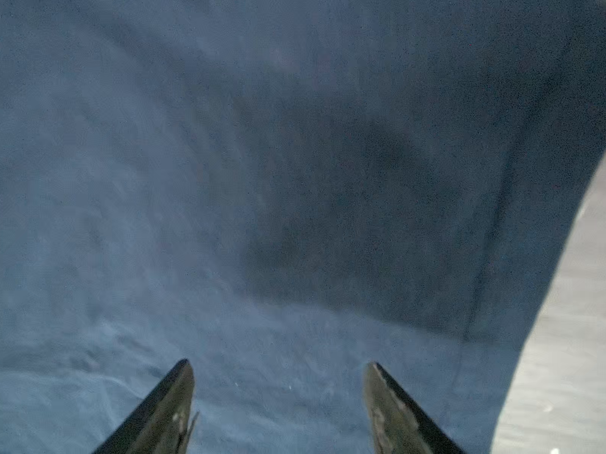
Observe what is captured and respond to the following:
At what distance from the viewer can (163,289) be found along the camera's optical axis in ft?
0.413

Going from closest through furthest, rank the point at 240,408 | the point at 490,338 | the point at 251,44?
the point at 251,44 → the point at 490,338 → the point at 240,408

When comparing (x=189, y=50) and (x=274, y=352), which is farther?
(x=274, y=352)

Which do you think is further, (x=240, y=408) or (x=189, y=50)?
(x=240, y=408)

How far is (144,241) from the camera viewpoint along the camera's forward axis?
0.392 feet

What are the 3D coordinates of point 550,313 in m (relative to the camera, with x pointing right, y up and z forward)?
(0.099, -0.033, 0.111)

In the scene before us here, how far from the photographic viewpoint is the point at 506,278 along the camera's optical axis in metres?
0.109

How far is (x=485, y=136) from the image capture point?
0.097 m

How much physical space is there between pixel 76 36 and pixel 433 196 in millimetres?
159

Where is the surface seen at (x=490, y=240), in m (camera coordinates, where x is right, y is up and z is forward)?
(0.073, -0.005, 0.106)

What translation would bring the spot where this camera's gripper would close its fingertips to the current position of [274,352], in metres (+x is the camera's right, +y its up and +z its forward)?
(-0.007, -0.010, 0.036)

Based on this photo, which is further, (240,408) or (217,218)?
(240,408)

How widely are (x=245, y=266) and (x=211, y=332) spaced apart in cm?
4.2

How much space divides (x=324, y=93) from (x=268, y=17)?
3.2 cm

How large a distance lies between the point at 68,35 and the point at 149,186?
65 mm

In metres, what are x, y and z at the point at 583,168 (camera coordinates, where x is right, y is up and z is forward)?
(0.097, 0.019, 0.097)

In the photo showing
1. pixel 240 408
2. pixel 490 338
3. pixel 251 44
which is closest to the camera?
pixel 251 44

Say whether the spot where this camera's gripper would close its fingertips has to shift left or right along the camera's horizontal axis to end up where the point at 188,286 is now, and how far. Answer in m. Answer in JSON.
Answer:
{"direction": "left", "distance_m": 0.049}

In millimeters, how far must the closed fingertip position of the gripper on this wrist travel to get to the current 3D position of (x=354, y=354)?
46

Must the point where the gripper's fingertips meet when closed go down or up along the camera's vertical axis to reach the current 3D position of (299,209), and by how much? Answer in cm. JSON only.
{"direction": "up", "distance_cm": 5.8}

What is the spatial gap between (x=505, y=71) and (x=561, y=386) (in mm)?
123

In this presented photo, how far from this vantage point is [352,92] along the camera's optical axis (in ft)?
0.318

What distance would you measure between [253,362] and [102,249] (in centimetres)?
9.6

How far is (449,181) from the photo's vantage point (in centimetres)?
10.2

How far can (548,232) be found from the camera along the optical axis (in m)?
0.104

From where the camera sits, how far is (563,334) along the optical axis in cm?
11.3

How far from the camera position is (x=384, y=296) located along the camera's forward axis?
0.117m
